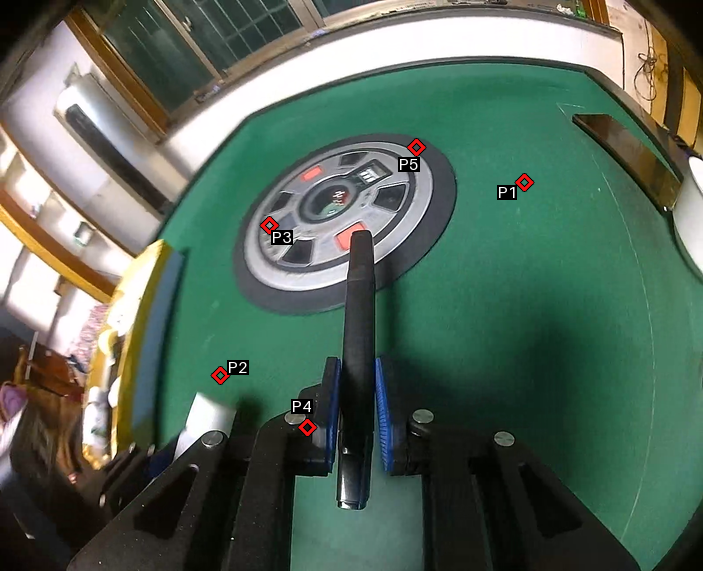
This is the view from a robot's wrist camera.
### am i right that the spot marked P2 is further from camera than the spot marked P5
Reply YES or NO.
NO

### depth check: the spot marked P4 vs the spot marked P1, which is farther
The spot marked P1

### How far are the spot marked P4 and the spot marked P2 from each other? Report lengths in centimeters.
About 14.9 cm

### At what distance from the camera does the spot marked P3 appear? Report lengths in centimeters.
About 25.2 cm

